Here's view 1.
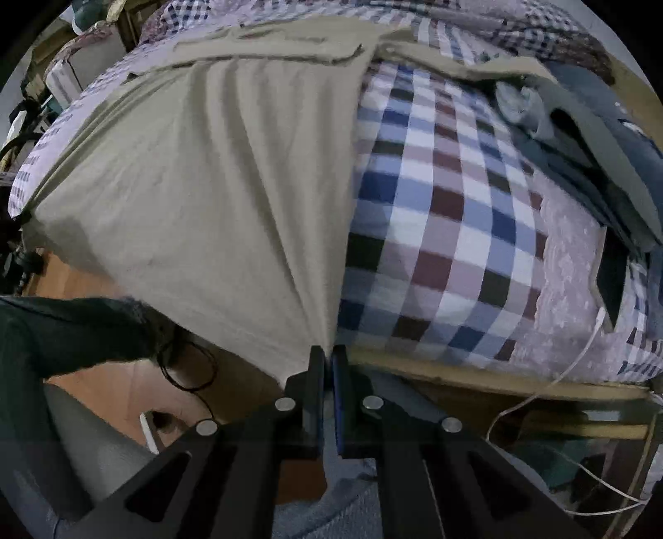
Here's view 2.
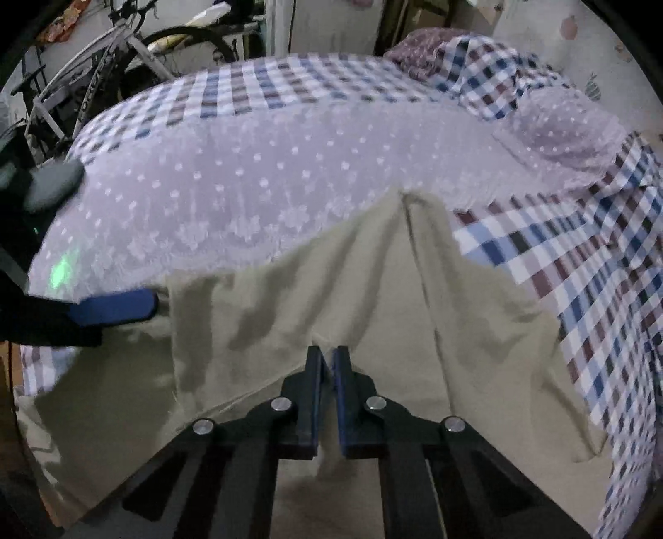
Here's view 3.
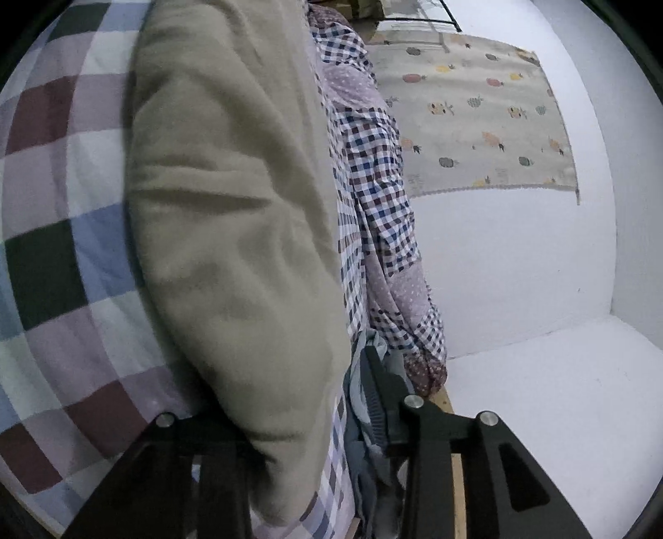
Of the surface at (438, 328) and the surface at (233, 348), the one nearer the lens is the surface at (233, 348).
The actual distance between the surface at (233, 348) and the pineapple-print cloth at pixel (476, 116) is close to 175.2 centimeters.
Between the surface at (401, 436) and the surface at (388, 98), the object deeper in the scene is the surface at (388, 98).
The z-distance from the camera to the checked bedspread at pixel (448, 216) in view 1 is 13.5 centimeters.
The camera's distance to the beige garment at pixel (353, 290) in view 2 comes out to 15.5 centimeters.
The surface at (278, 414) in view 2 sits 7.0 centimeters from the camera.
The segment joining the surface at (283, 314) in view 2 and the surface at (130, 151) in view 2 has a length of 28.4 centimeters.
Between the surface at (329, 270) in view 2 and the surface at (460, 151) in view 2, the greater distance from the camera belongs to the surface at (460, 151) in view 2.
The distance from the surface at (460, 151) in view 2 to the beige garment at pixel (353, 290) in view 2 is 27.3 centimeters.
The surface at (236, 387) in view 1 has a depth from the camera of 67.6 centimeters.
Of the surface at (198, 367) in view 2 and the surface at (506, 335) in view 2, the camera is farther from the surface at (506, 335) in view 2.
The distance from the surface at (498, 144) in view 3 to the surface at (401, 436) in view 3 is 173.7 centimeters.
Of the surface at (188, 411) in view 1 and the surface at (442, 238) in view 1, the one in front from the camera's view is the surface at (442, 238) in view 1.
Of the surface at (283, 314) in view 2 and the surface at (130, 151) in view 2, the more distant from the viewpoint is the surface at (130, 151) in view 2.
